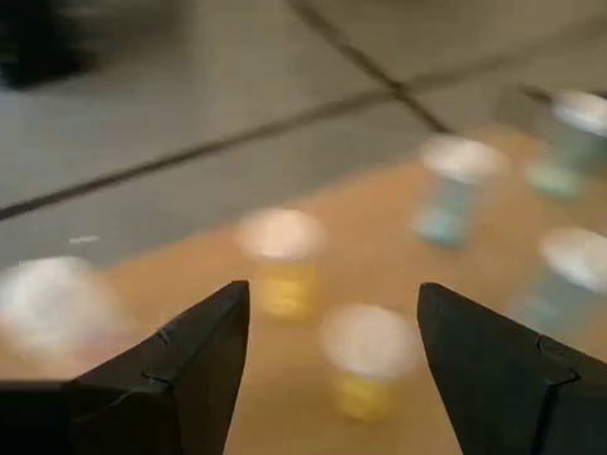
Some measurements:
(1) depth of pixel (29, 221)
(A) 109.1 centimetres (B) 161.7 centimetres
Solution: (B) 161.7 centimetres
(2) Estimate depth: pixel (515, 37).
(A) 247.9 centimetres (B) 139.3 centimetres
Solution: (A) 247.9 centimetres
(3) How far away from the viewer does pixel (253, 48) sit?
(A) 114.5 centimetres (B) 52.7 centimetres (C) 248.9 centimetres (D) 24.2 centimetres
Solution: (C) 248.9 centimetres
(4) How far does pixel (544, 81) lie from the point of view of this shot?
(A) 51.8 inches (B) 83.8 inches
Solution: (B) 83.8 inches
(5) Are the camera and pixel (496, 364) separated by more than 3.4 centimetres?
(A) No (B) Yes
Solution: (B) Yes
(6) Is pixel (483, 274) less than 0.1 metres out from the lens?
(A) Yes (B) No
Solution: (B) No
